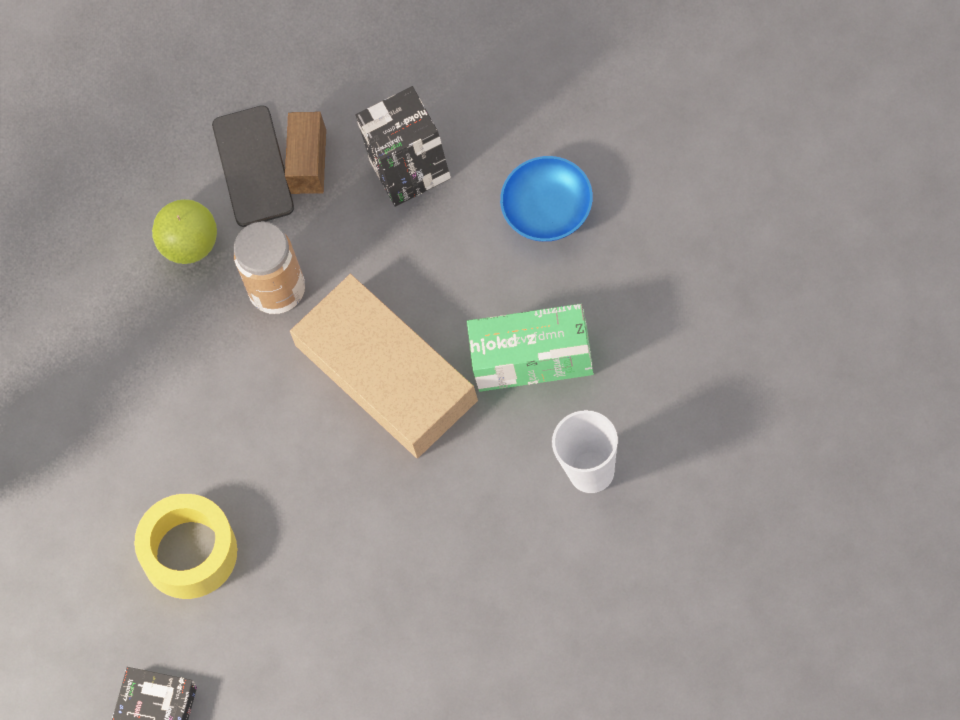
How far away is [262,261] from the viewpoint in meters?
4.732

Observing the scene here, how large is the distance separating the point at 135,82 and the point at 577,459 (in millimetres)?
736

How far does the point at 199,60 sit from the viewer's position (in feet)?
16.342

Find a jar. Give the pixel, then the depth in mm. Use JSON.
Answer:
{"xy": [269, 267], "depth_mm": 4729}

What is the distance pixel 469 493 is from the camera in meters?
4.738

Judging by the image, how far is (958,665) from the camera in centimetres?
460.1

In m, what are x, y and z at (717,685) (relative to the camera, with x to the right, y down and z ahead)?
(0.267, 0.365, 4.621)

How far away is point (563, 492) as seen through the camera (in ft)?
15.505

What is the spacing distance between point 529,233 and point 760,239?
27.1cm

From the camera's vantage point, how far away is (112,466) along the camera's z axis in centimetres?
479.6

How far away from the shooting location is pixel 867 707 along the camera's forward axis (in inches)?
180.86

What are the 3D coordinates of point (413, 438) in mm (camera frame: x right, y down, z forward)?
(-76, 90, 4718)

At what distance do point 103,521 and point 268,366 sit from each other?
26.5 centimetres

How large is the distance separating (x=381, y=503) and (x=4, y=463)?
17.70 inches

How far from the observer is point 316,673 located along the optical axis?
4676mm

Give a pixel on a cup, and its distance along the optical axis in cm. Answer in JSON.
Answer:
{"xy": [586, 449], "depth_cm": 473.0}
